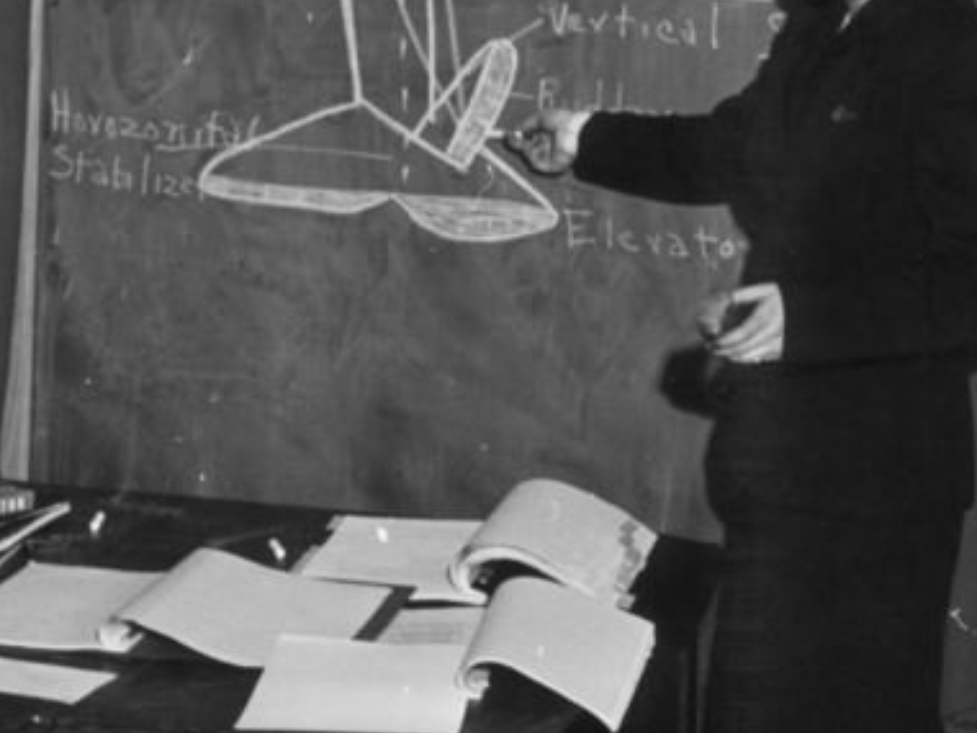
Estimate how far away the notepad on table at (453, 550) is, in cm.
320.1
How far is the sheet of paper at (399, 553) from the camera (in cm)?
324.4
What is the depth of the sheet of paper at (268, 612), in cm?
303.3
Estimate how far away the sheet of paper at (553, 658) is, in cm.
292.2
